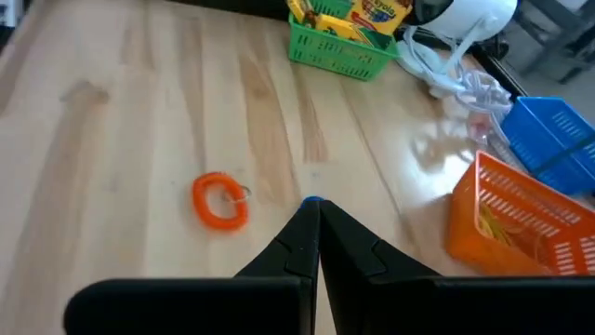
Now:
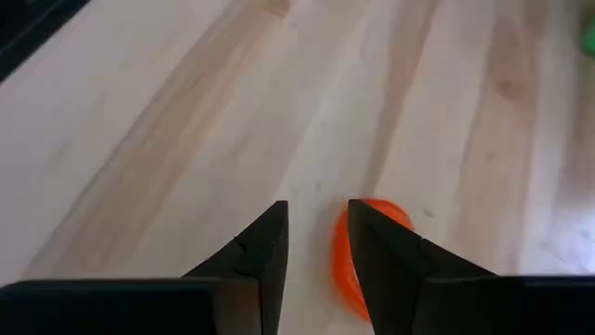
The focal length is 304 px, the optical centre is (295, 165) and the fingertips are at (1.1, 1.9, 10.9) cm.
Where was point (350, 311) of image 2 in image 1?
[217, 233]
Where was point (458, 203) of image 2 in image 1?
[254, 157]
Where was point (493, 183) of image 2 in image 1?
[269, 142]
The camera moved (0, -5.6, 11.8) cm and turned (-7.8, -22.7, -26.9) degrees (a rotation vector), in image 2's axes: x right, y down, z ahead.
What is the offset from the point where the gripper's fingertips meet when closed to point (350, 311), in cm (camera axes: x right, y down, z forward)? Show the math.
In image 1: (217, 233)
Lens distortion: small
Corrected for the turn = (217, 233) rotated by (7.8, 22.7, 26.9) degrees = (324, 177)
Shift in y = 177 − 311 = -134 px
Pixels from centre = 177 − 165 = 12 px
Depth = (focal length × move down − pixels from centre × move ahead) / shift = (304 × (-5.6) − 12 × 11.8) / (-134) = (-1702.4 − 141.6) / (-134) = -1844 / (-134) = 13.8 cm
Right of the camera = (x − centre x) × depth / focal length = (350 − 295) × 13.8 / 304 = 2.5 cm
Down from the camera = (y − centre y) × depth / focal length = (311 − 165) × 13.8 / 304 = 6.6 cm
Offset = (right, down, depth) − fingertips = (2.5, 6.6, 13.8) − (1.1, 1.9, 10.9) = (1.4, 4.7, 2.9) cm
Between the fingers? no
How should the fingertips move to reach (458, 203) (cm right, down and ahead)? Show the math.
In image 1: (254, 157)
Lens distortion: small
Corrected for the turn = (254, 157) rotated by (7.8, 22.7, 26.9) degrees = (391, 126)
Shift in y = 126 − 203 = -77 px
Pixels from centre = 126 − 165 = -39 px
Depth = (focal length × move down − pixels from centre × move ahead) / shift = (304 × (-5.6) − (-39) × 11.8) / (-77) = (-1702.4 − (-460.2)) / (-77) = -1242.2 / (-77) = 16.1 cm
Right of the camera = (x − centre x) × depth / focal length = (458 − 295) × 16.1 / 304 = 8.6 cm
Down from the camera = (y − centre y) × depth / focal length = (203 − 165) × 16.1 / 304 = 2.0 cm
Offset = (right, down, depth) − fingertips = (8.6, 2.0, 16.1) − (1.1, 1.9, 10.9) = (7.5, 0.1, 5.2) cm
Between the fingers? no
